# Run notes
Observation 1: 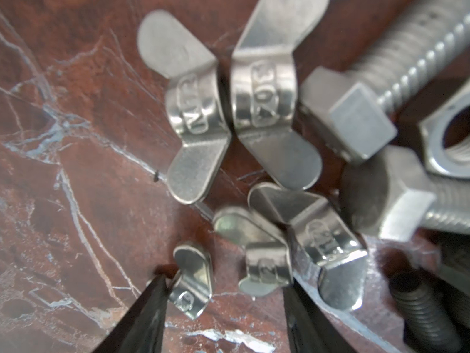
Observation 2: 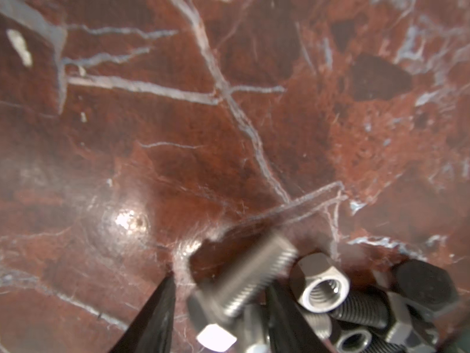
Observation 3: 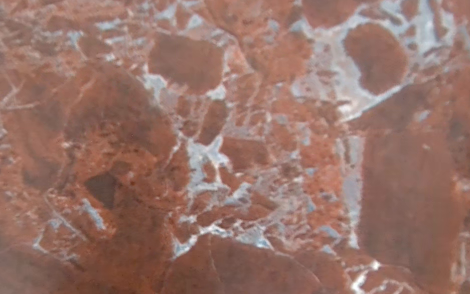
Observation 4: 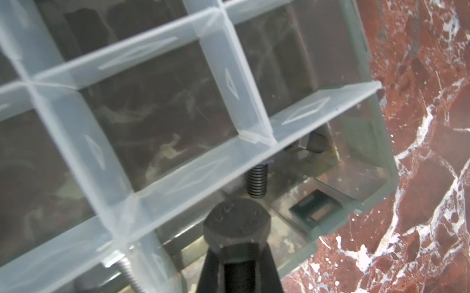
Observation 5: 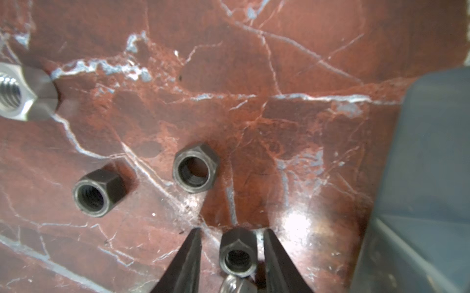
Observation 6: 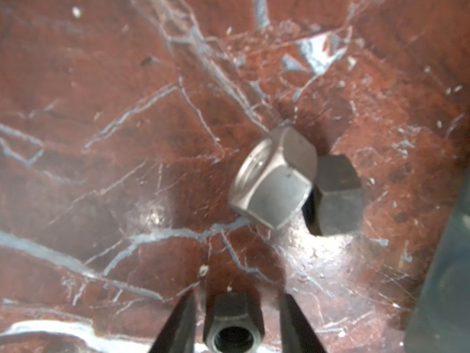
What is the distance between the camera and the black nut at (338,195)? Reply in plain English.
About 6.0 cm from the camera.

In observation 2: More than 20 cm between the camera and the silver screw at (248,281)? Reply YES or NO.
NO

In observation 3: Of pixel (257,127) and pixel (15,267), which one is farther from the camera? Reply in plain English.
Pixel (257,127) is the farther one.

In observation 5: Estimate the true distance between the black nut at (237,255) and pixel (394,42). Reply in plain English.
It comes to 12.3 cm.

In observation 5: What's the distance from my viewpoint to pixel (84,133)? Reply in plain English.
About 9.1 cm from the camera.

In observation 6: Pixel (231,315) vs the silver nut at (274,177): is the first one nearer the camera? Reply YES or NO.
NO

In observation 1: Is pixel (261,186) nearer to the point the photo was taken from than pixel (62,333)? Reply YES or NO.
YES

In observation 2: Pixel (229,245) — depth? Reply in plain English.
About 9.2 cm from the camera.

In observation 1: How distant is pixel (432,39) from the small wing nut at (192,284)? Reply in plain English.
11.1 cm

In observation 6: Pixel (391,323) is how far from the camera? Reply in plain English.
Close to 10.4 cm.

